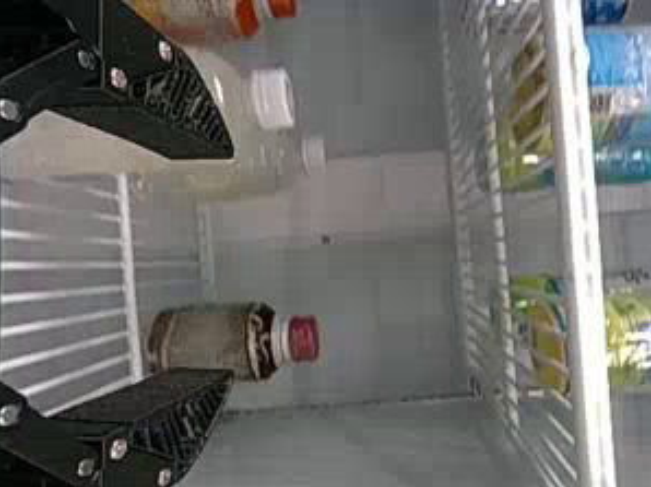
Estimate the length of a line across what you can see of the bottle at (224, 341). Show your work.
Real size ≈ 12.9 cm
Opposite edges: (149, 341), (320, 341)
Size in pixels = 320 − 149 = 171 px
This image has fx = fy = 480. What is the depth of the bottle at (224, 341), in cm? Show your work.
Depth = focal length × real size / size in pixels = 480 × 12.9 / 171 = 36.2 cm
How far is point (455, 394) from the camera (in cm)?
51.9
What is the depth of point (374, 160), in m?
0.529
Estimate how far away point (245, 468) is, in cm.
37.6
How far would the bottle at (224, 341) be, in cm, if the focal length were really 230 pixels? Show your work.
Depth = focal length × real size / size in pixels = 230 × 12.9 / 171 = 17.4 cm
